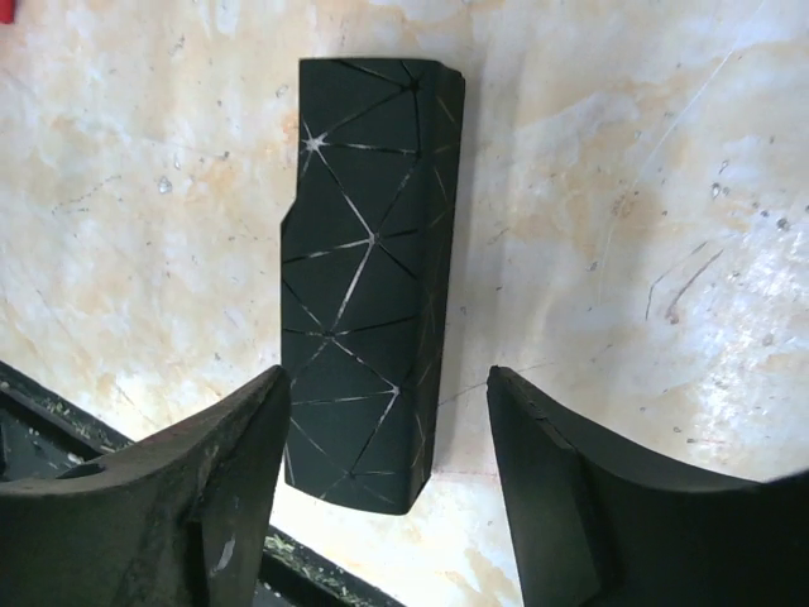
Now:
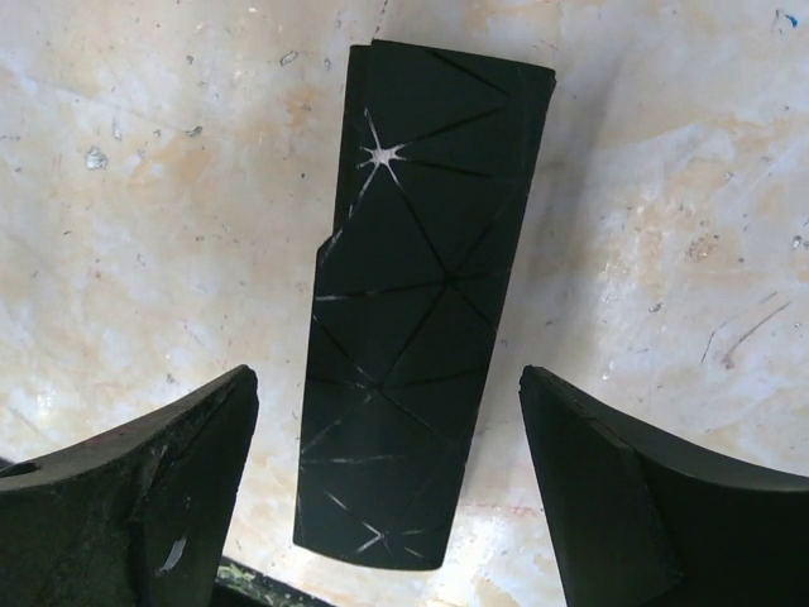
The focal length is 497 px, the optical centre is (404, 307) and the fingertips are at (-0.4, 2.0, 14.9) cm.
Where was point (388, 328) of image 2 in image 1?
[332, 283]
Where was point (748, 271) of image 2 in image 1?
[674, 223]
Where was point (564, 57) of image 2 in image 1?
[478, 55]
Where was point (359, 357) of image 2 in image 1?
[314, 309]
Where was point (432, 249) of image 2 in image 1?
[357, 214]
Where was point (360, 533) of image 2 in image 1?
[331, 471]
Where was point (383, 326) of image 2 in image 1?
[328, 282]
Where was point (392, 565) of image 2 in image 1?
[360, 506]
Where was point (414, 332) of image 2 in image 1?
[352, 286]
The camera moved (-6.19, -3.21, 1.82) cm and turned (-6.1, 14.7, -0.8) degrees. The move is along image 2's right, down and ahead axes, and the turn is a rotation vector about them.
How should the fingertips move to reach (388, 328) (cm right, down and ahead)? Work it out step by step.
Match in image 1: (332, 283)
Lens distortion: small
Without the rotation = (332, 283) rotated by (6.1, -14.7, 0.8) degrees = (193, 223)
Disparity in x = 193 − 388 = -195 px
Pixels from centre = 193 − 404 = -211 px
Depth = (focal length × move right − pixels from centre × move ahead) ÷ disparity = (497 × (-6.19) − (-211) × 1.82) ÷ (-195) = (-3076.43 − (-384.02)) ÷ (-195) = -2692.41 ÷ (-195) = 13.8 cm
Right of the camera = (x − centre x) × depth ÷ focal length = (388 − 404) × 13.8 ÷ 497 = -0.4 cm
Down from the camera = (y − centre y) × depth ÷ focal length = (328 − 307) × 13.8 ÷ 497 = 0.6 cm
Offset = (right, down, depth) − fingertips = (-0.4, 0.6, 13.8) − (-0.4, 2.0, 14.9) = (0.0, -1.4, -1.1) cm
Between the fingers? maybe
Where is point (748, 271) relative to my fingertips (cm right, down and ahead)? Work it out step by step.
Match in image 1: (674, 223)
Lens distortion: small
Without the rotation = (674, 223) rotated by (6.1, -14.7, 0.8) degrees = (531, 181)
Disparity in x = 531 − 748 = -217 px
Pixels from centre = 531 − 404 = 127 px
Depth = (focal length × move right − pixels from centre × move ahead) ÷ disparity = (497 × (-6.19) − 127 × 1.82) ÷ (-217) = (-3076.43 − 231.14) ÷ (-217) = -3307.57 ÷ (-217) = 15.2 cm
Right of the camera ≈ 10.7 cm
Down from the camera ≈ -1.1 cm
Offset = (right, down, depth) − fingertips = (10.7, -1.1, 15.2) − (-0.4, 2.0, 14.9) = (11.1, -3.1, 0.3) cm
Between the fingers? no
